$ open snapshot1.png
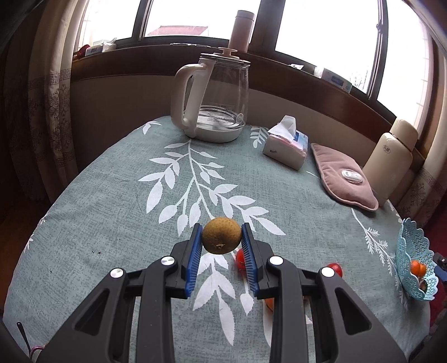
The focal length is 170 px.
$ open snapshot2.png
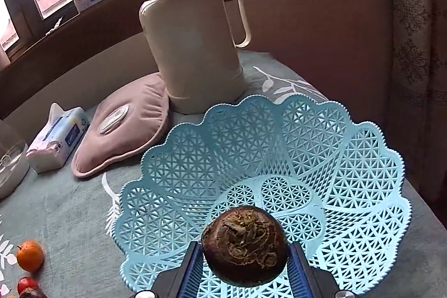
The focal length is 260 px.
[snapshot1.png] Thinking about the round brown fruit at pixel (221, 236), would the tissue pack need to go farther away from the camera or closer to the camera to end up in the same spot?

Closer

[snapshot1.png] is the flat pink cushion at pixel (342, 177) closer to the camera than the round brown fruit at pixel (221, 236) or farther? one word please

Farther

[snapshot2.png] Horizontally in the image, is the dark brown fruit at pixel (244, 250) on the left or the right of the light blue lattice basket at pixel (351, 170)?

Left

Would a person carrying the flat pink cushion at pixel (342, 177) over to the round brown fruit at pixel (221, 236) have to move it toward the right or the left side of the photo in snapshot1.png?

Left

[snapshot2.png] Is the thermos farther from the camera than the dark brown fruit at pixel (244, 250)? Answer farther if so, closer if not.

Farther

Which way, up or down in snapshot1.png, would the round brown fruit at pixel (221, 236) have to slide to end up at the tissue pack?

Up

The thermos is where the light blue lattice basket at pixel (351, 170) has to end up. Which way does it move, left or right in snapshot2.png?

Left

